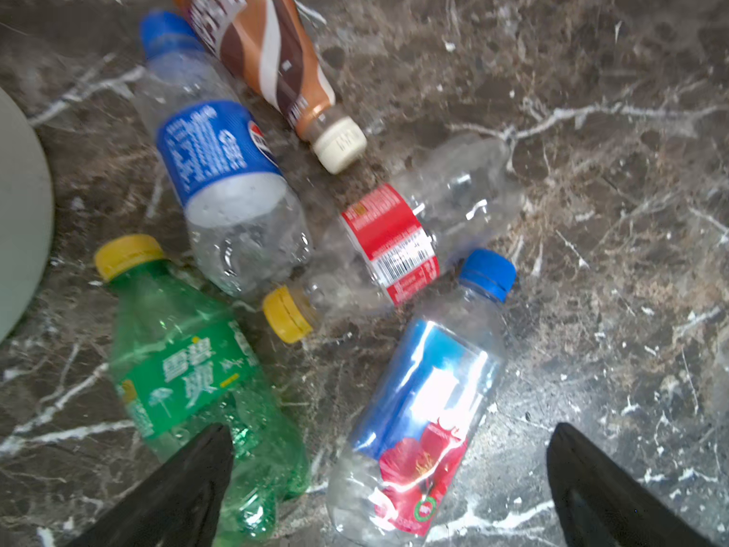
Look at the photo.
Prompt: Would nudging the camera rightward bring the green bottle seen at [188, 377] closer to the middle of the view?
Response: No

Prompt: Suppose the green bottle seen at [188, 377] and the blue-labelled bottle seen at [400, 458] trade spots. Would the green bottle seen at [188, 377] then be the one farther left in the image?
Response: No

Prompt: Hauling the blue label seen at [213, 147] over to the blue-labelled bottle seen at [400, 458], which side of the blue label seen at [213, 147] is the leading side, right or left?
Response: Right

Prompt: Which of the blue label seen at [213, 147] or the blue-labelled bottle seen at [400, 458] would a wiper moving upward from the image's bottom border reach sooner?
Response: The blue-labelled bottle

